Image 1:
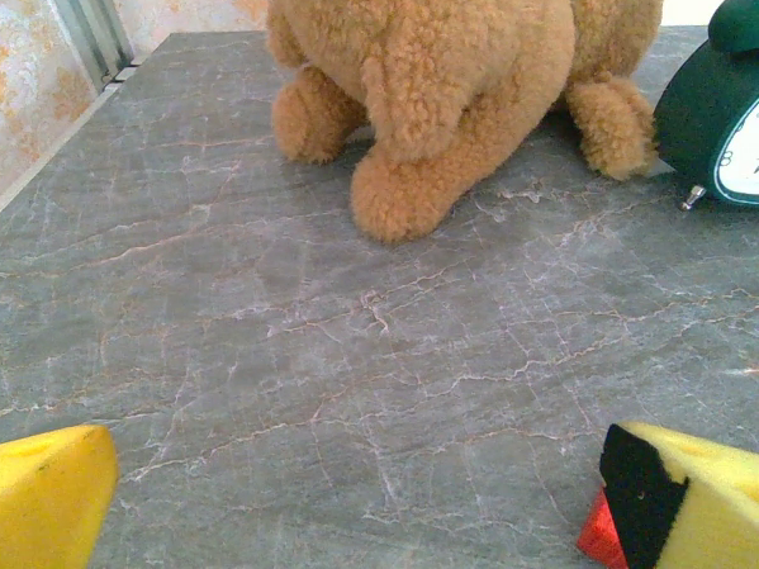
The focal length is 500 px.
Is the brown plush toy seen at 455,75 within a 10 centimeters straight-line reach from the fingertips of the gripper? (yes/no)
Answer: no
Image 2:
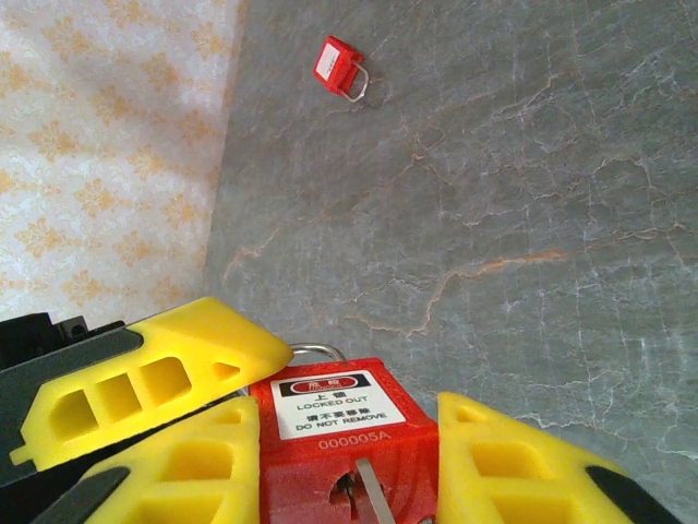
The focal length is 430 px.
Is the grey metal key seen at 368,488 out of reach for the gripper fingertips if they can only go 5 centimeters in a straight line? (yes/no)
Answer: no
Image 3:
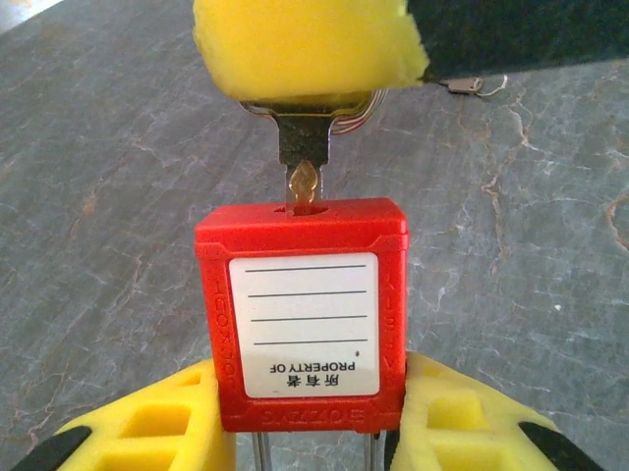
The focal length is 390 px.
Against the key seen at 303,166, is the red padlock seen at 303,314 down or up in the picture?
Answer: down
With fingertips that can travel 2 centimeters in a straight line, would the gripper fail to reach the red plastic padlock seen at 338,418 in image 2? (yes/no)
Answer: no
